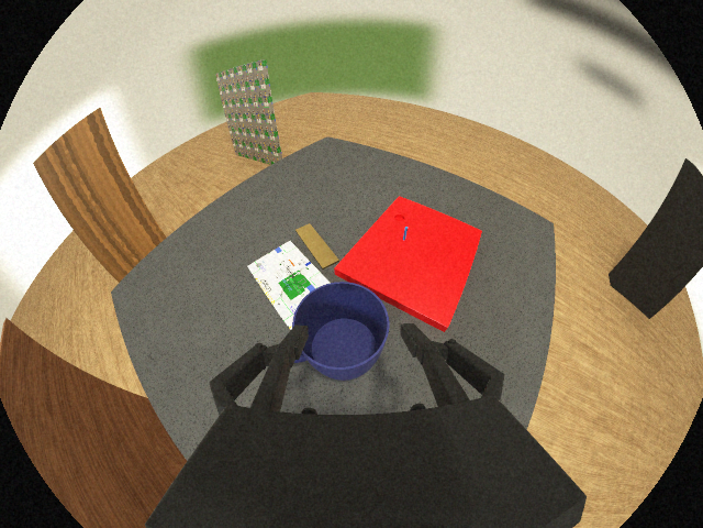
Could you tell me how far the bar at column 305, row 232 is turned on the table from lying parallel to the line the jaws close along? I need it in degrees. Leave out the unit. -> 58
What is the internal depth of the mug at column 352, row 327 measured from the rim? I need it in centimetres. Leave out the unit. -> 7.4
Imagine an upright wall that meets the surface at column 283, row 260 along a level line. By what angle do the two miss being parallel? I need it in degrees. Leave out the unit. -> 90
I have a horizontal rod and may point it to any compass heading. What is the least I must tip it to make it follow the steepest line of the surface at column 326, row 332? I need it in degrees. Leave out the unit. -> 1
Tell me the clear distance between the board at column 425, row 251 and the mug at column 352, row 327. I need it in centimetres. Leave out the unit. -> 4.4
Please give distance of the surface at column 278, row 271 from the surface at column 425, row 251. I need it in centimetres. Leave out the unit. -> 22.8
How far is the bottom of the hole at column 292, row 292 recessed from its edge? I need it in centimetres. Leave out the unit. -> 0.6
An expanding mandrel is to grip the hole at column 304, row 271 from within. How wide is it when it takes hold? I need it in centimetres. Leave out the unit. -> 1.5
